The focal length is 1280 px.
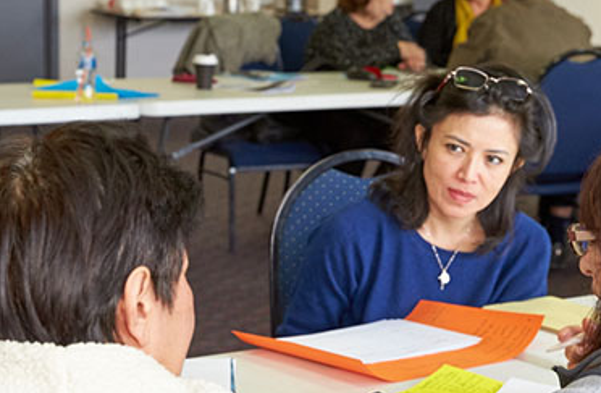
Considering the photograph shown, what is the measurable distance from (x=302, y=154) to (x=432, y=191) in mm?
2816

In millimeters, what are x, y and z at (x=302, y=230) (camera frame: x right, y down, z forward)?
(5, 69, 2600)

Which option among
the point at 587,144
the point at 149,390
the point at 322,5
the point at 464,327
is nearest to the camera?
the point at 149,390

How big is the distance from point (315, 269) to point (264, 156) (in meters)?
2.76

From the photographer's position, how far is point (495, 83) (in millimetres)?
2372

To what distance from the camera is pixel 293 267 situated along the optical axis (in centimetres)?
258

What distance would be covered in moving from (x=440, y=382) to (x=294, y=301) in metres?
0.63

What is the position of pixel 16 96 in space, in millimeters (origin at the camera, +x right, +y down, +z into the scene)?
(-1018, -359, 4608)

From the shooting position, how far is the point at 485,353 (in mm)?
1989

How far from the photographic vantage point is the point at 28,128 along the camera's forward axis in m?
4.79

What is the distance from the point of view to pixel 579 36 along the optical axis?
16.9ft

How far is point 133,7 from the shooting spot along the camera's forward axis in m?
8.49

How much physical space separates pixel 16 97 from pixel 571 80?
1.97 metres

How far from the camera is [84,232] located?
1051 mm

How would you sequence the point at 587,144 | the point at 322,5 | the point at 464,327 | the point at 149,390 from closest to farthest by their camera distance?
the point at 149,390, the point at 464,327, the point at 587,144, the point at 322,5

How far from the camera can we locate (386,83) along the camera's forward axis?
17.6 feet

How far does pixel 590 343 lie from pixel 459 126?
1029 millimetres

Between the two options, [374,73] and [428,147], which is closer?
[428,147]

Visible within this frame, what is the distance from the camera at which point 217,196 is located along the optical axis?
666cm

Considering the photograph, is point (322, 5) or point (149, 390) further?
point (322, 5)

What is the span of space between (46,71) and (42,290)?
826 centimetres

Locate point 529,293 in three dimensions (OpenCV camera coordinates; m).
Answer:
(0.44, 0.19, 2.48)

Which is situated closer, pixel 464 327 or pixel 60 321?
pixel 60 321
